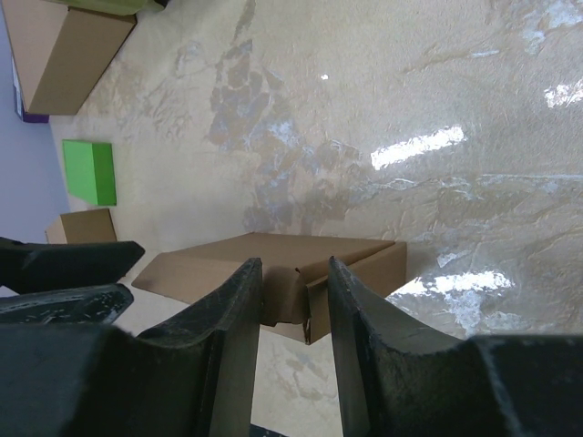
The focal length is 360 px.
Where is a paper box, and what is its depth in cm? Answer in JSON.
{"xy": [86, 227], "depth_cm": 48.1}
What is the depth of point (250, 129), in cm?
27.4
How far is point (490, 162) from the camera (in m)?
0.163
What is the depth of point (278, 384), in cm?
30.1
